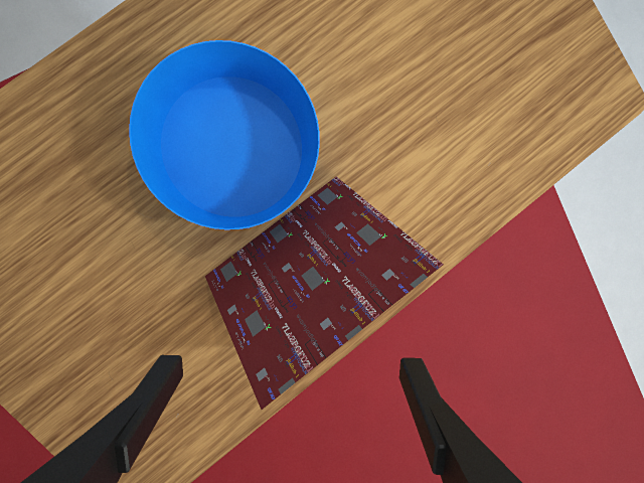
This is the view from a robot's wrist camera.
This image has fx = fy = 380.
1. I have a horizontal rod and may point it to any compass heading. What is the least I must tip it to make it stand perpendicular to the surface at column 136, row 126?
about 8 degrees
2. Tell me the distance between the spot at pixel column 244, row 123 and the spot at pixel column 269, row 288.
about 0.14 metres
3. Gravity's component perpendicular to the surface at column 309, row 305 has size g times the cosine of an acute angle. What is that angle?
about 55 degrees
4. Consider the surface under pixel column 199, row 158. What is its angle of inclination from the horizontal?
about 0 degrees
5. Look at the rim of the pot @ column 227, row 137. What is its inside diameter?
about 0.13 metres
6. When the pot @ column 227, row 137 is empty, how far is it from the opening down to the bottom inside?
about 0.05 metres
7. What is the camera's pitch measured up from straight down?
about 10 degrees
